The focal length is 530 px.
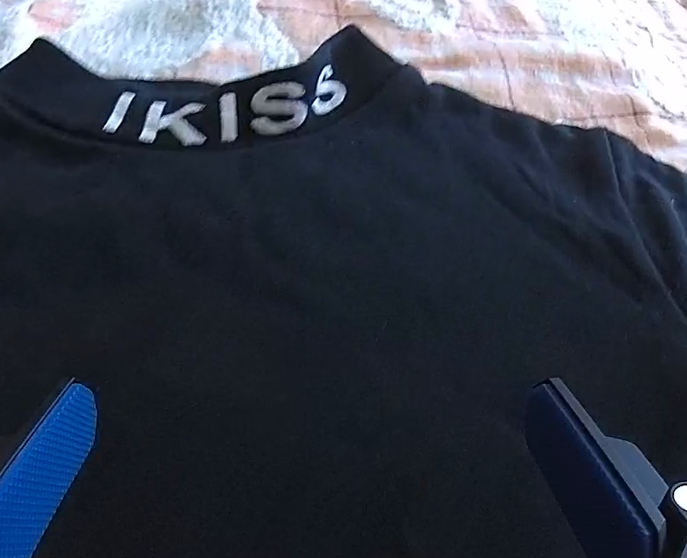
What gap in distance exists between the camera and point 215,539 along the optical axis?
11.9cm

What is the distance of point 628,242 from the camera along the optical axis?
0.192 m

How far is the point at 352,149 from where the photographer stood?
0.611ft

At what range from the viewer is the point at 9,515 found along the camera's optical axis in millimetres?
69

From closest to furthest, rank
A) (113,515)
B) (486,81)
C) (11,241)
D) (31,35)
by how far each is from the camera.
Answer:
(113,515)
(11,241)
(31,35)
(486,81)

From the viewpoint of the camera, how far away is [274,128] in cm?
18.2

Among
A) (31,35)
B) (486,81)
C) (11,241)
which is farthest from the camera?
(486,81)

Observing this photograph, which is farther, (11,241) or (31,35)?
(31,35)

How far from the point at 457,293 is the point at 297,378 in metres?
0.060

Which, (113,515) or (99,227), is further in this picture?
(99,227)

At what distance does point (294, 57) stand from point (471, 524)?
198 mm

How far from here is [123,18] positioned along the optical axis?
213mm

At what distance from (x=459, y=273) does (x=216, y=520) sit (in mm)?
107

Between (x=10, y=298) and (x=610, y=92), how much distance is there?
0.979 feet

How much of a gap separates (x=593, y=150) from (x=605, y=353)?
9.7 centimetres

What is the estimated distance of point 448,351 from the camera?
158mm

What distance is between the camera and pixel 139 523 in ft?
0.379

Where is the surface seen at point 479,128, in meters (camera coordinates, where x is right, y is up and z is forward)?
(0.057, 0.061, 0.206)

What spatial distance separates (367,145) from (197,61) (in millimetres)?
86

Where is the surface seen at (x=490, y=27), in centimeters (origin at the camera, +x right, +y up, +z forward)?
(8.5, 14.0, 26.6)

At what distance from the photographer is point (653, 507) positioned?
6.8cm

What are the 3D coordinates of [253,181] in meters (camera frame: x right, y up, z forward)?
(-0.030, 0.032, 0.171)

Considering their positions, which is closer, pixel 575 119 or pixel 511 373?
pixel 511 373
